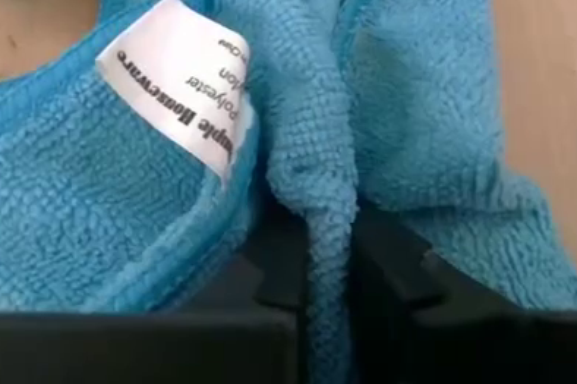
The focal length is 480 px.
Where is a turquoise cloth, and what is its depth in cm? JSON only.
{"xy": [28, 205], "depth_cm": 8.8}
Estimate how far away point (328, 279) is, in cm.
8.3
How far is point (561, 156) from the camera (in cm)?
9.5
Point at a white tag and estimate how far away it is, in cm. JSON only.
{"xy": [172, 63], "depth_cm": 9.2}
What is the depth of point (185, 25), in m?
0.094
